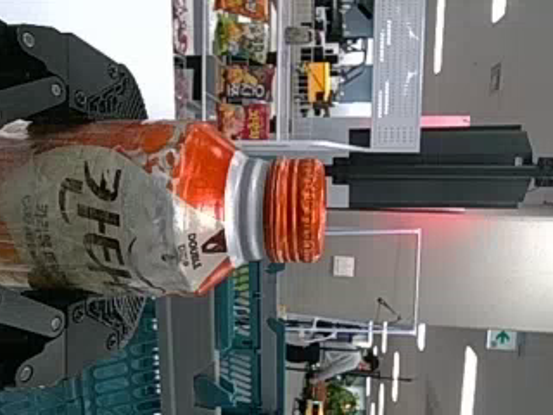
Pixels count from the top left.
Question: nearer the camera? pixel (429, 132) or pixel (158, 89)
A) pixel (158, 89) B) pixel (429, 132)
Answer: A

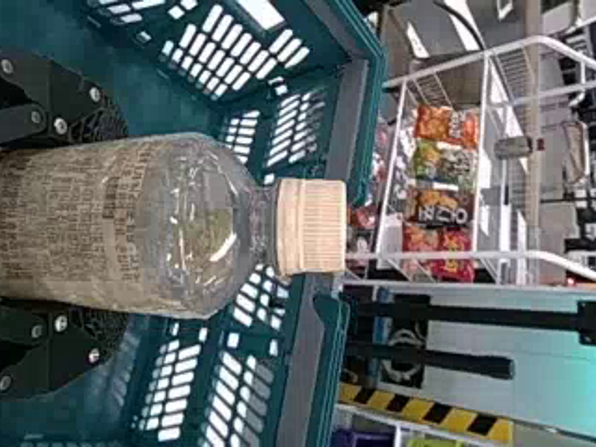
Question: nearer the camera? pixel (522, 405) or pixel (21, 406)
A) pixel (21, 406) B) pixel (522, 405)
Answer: A

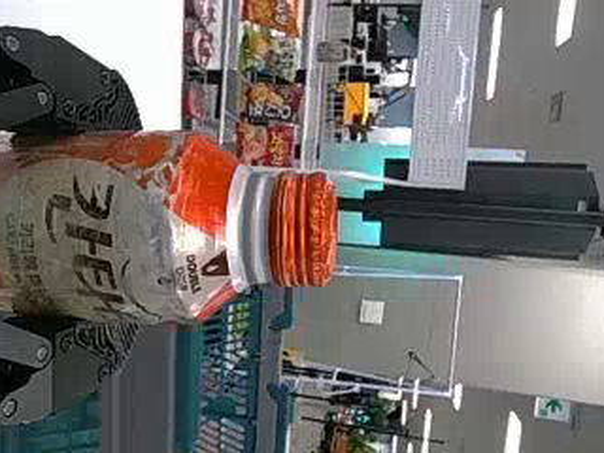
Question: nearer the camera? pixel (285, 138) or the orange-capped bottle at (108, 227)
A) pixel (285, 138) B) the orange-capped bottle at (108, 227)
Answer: B

